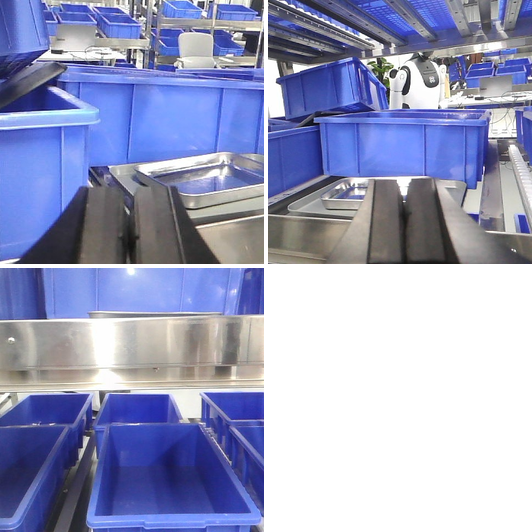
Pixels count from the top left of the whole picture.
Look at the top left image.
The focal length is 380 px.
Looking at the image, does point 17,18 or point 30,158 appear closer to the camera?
point 30,158

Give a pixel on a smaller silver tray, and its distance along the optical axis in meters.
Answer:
(215, 178), 0.722 meters

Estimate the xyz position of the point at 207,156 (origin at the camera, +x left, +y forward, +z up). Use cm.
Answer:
(-15.3, 78.3, -5.0)

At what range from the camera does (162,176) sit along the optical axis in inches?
28.06

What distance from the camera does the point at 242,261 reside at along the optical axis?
489 mm

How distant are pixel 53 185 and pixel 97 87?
28.6 cm

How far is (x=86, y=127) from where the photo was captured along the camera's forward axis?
445mm

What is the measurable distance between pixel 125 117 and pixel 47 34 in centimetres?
32.3

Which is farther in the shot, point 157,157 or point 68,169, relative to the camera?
point 157,157

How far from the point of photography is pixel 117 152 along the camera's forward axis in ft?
2.416

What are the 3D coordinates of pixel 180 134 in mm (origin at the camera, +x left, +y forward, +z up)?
(-99, 777, -5)

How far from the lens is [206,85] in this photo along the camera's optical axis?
755 mm

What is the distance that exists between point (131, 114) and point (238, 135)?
10.08 inches

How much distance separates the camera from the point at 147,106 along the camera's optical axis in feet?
2.406

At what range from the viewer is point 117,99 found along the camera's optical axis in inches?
27.85

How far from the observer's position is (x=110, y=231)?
93 millimetres

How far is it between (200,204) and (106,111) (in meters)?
0.245

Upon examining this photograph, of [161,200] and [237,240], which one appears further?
[237,240]
